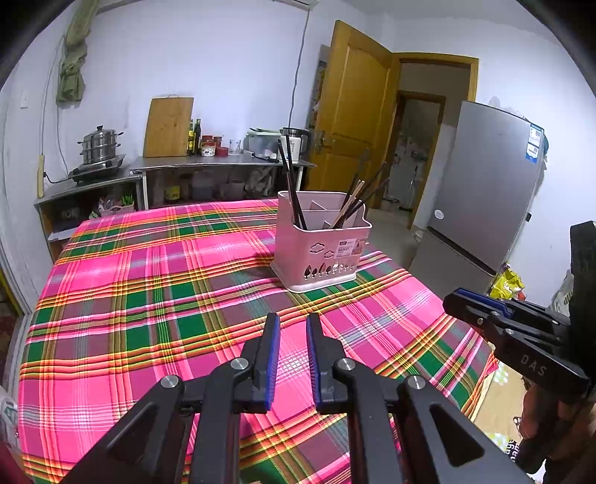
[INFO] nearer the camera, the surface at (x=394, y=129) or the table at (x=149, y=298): the table at (x=149, y=298)
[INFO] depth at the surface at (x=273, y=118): 158.9 cm
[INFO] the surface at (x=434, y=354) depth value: 29.0 cm
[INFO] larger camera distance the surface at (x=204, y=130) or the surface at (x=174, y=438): the surface at (x=204, y=130)
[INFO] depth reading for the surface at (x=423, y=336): 32.0 cm
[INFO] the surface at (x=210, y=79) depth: 118.0 cm
